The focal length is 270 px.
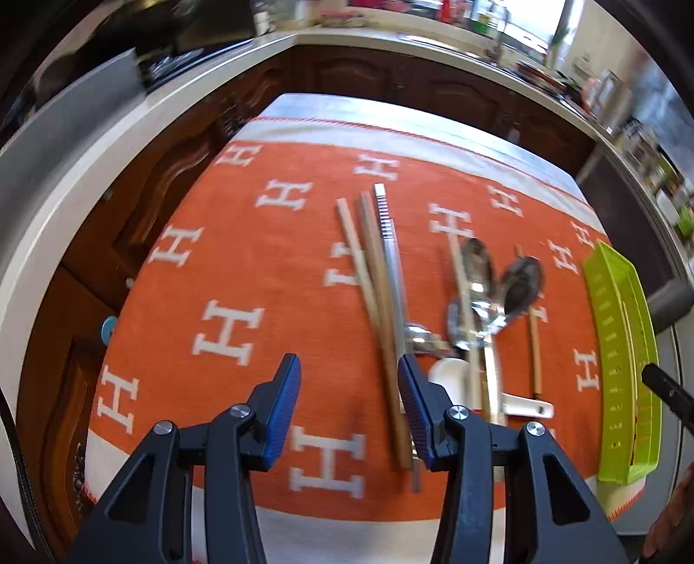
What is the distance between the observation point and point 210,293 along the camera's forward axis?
0.634ft

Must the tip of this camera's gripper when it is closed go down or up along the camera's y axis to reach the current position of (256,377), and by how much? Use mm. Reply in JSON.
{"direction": "down", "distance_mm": 21}

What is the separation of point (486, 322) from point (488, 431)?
0.146m

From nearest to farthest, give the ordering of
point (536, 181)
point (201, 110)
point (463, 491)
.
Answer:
point (463, 491), point (201, 110), point (536, 181)

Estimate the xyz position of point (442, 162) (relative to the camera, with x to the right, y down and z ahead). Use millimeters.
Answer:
(131, -179, 312)

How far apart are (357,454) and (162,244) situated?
246 mm

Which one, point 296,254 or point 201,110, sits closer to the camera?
point 296,254

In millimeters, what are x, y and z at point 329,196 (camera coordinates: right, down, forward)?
(-16, -98, 255)

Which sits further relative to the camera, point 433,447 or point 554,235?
point 554,235

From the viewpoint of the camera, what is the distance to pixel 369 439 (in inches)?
6.10

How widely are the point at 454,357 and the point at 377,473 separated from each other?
0.100 metres

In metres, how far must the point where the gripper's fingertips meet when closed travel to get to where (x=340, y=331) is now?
0.059

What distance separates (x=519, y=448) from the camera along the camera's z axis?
0.061m

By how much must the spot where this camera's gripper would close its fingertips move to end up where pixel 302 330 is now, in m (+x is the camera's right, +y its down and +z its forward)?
(-0.030, -0.009, 0.057)

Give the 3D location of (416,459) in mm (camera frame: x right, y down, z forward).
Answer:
(43, 101, 137)

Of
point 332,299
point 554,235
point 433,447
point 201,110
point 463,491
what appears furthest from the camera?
point 201,110

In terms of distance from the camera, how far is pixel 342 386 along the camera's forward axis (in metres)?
0.171

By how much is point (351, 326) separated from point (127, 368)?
0.610 feet

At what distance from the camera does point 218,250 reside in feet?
0.698

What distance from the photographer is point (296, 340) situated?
183 mm

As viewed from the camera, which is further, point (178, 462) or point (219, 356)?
point (219, 356)

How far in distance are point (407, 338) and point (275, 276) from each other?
111mm

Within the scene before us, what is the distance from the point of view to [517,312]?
0.196m

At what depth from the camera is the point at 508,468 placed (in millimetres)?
63

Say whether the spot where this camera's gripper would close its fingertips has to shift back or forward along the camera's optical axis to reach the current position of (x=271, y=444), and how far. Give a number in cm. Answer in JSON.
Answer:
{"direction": "back", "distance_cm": 6.1}

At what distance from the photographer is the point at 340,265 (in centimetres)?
21.6

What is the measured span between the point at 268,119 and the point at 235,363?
35.8 centimetres
